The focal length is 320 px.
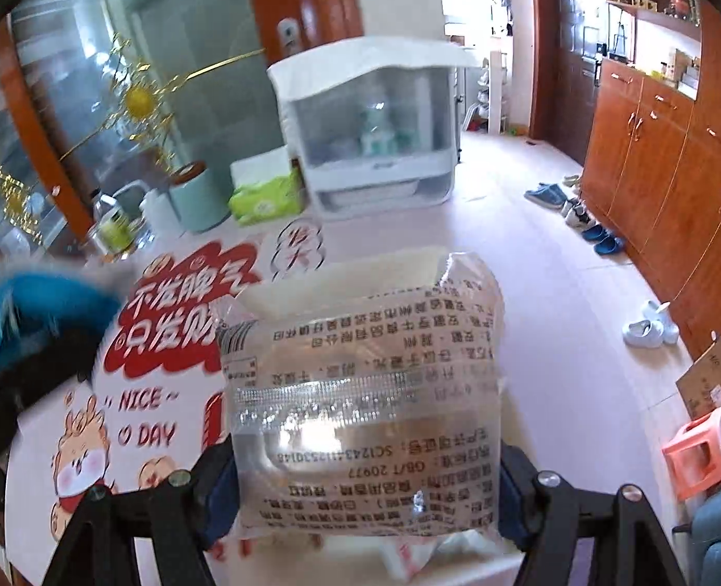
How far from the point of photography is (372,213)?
553 mm

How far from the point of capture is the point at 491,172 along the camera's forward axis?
2064mm

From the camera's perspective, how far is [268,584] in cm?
19.7

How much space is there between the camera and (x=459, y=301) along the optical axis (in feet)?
0.275

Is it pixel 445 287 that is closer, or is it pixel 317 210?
pixel 445 287

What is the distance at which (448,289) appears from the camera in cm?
8.6

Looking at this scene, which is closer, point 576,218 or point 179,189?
point 179,189

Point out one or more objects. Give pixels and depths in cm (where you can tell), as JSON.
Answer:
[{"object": "wide clear packet", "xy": [363, 403]}, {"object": "pink stool", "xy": [710, 450]}, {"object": "bin", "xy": [363, 580], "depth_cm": 19.7}]

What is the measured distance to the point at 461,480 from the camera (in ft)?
0.213

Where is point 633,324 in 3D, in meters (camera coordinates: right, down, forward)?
(1.238, 0.099, 1.043)

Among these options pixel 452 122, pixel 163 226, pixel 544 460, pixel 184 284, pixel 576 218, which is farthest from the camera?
pixel 576 218

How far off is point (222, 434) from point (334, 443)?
0.309m

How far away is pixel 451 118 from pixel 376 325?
465 mm

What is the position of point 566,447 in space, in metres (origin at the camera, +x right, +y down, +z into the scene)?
(0.216, 0.155, 0.251)

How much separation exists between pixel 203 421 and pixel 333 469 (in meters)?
0.336

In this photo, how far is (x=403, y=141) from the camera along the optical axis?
17.90 inches

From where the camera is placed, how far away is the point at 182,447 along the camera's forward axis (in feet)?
1.007

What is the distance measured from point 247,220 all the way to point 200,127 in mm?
259
